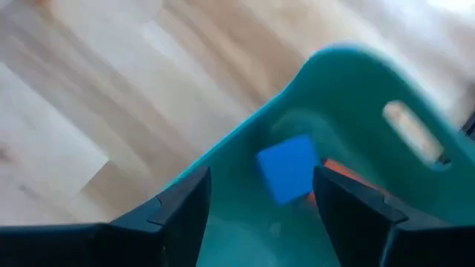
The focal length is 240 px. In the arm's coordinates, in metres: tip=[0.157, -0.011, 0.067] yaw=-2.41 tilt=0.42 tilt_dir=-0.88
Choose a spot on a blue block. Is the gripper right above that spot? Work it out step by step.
Blue block: at (289, 159)
Spot straight below the gripper: (259, 168)
Offset right in the picture ≈ 0.019 m
Offset up in the picture ≈ 0.005 m
Picture right, in the arm's axes = (cos(yaw), sin(yaw)) = (cos(-2.41), sin(-2.41)) = (-0.744, -0.668)
Picture up, in the arm's axes = (-sin(yaw), cos(yaw)) = (0.668, -0.744)
Move = offset right * picture right + offset up * picture up = 0.019 * (-0.744, -0.668) + 0.005 * (0.668, -0.744) = (-0.011, -0.016) m
Goal = tip + move = (0.157, -0.011) + (-0.011, -0.016) = (0.146, -0.027) m
Distance to move = sqrt((-0.011)^2 + (-0.016)^2) = 0.019 m
Lined up (within 0.02 m)? 0.019 < 0.02, so yes
